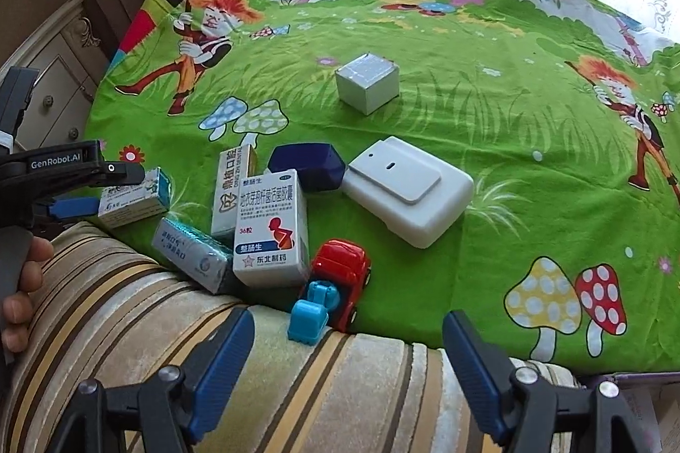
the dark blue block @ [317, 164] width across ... 35 millimetres.
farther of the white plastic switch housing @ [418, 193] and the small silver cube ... The small silver cube.
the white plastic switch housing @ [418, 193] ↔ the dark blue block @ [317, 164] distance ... 69 millimetres.
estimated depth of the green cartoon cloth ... 189 millimetres.
